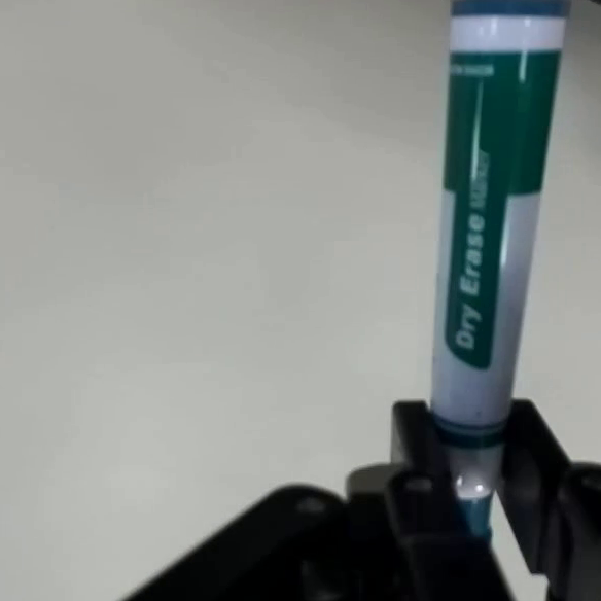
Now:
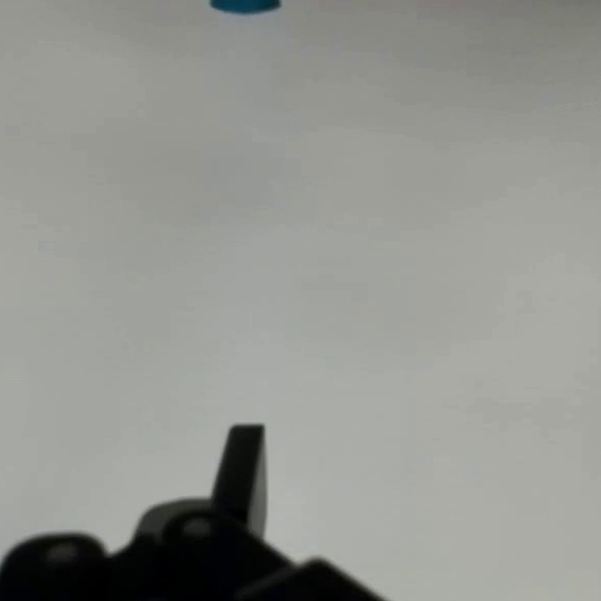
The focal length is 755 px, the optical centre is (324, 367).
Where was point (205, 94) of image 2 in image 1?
[170, 66]
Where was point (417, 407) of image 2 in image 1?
[332, 364]
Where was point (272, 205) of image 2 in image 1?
[220, 172]
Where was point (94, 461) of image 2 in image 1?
[34, 385]
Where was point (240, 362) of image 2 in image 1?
[179, 309]
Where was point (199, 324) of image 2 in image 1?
[144, 270]
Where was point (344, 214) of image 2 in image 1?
[283, 189]
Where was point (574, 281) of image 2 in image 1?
hidden
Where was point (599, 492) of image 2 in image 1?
hidden
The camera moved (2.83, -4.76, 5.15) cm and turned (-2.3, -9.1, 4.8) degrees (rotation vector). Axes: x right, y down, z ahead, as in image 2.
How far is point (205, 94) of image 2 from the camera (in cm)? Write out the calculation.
Match in image 1: (170, 66)
Lens distortion: small
Corrected for the turn = (170, 66) rotated by (2.3, 9.1, -4.8) degrees = (265, 46)
Parallax in x = 265 - 205 = 60 px
Pixels from centre = 265 - 324 = -59 px
Depth = (focal length * move right - pixels from centre * move ahead) / parallax = (755 * 2.83 - (-59) * 5.15) / 60 = (2136.65 - (-303.85)) / 60 = 2440.5 / 60 = 40.7 cm
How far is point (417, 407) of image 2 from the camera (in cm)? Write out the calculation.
Match in image 1: (332, 364)
Lens distortion: small
Corrected for the turn = (332, 364) rotated by (2.3, 9.1, -4.8) degrees = (452, 328)
Parallax in y = 328 - 407 = -79 px
Pixels from centre = 328 - 367 = -39 px
Depth = (focal length * move down - pixels from centre * move ahead) / parallax = (755 * (-4.76) - (-39) * 5.15) / (-79) = (-3593.8 - (-200.85)) / (-79) = -3392.95 / (-79) = 42.9 cm
